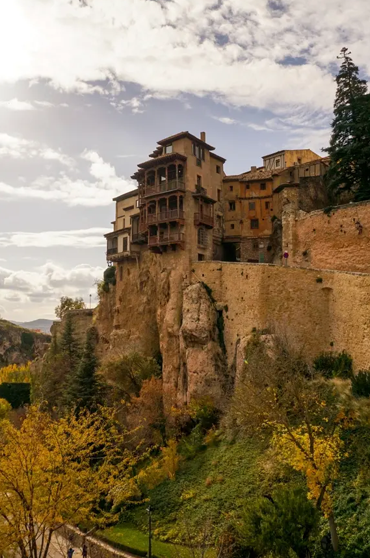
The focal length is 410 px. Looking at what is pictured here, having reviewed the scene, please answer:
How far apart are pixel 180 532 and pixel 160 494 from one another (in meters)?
4.29

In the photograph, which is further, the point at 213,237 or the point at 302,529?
the point at 213,237

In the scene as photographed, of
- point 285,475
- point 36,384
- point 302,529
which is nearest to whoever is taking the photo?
point 302,529

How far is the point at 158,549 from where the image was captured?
1906cm

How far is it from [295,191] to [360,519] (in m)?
31.6

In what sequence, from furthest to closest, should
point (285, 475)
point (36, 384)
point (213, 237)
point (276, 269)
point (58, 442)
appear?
point (36, 384)
point (213, 237)
point (276, 269)
point (285, 475)
point (58, 442)

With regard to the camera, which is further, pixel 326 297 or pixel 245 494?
pixel 326 297

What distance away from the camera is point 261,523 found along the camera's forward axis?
1257 cm

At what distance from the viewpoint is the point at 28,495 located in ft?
43.7

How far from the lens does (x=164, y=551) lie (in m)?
18.8

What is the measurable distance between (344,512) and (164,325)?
24.3 metres

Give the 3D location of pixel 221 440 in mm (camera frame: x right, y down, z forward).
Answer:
(2284, 10116, 25503)

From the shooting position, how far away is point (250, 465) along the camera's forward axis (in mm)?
21054

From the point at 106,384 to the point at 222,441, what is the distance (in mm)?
15296

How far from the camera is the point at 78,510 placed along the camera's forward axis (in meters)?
14.3

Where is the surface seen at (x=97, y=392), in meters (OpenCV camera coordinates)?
(-7.21, 9.36, 33.59)

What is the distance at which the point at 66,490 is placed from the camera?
13963 millimetres

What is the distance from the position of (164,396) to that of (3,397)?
121 feet

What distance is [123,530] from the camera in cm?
2235

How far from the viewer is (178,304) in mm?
37059

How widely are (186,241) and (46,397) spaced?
70.3 ft

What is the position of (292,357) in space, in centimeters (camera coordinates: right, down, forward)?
(610, 447, 2315)
